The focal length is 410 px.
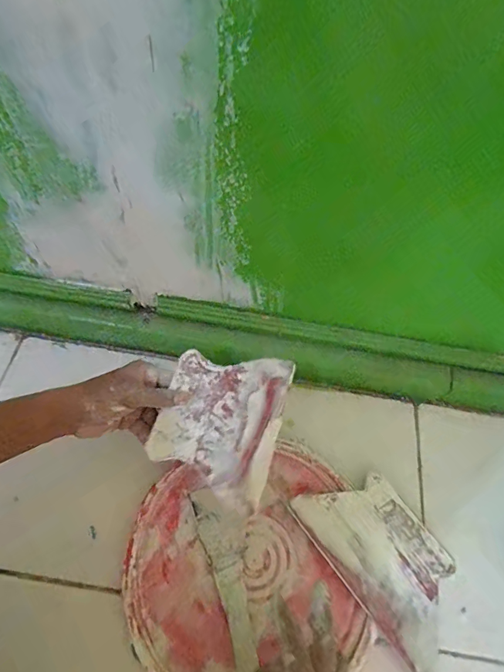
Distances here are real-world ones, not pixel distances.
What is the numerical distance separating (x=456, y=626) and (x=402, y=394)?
27.9 cm

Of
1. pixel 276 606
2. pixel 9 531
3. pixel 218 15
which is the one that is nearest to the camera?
pixel 218 15

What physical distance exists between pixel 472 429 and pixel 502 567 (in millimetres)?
188

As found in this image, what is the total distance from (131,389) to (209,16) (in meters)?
0.340

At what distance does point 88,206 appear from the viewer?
0.440m

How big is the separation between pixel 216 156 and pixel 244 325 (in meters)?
0.253

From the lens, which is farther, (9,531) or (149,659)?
(9,531)

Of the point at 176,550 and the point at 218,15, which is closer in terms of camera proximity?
the point at 218,15

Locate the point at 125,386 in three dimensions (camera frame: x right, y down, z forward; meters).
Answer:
(-0.137, 0.055, 0.447)

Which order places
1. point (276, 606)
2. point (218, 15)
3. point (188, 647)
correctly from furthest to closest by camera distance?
point (188, 647), point (276, 606), point (218, 15)

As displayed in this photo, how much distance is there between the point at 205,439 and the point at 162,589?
17.8cm

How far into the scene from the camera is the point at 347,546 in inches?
19.00

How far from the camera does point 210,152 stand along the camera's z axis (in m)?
0.359

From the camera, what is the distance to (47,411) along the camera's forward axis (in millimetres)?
411

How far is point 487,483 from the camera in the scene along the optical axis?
59.7 cm

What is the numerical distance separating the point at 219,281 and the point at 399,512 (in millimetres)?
366

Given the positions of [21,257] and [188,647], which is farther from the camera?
[21,257]

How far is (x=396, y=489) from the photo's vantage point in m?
0.535

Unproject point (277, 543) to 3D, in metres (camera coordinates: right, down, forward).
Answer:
(0.030, 0.250, 0.499)

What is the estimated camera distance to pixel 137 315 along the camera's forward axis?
0.578 m

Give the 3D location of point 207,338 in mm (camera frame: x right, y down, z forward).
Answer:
(-64, 4, 595)

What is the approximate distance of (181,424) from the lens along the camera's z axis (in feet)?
1.504

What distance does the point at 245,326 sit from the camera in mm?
572
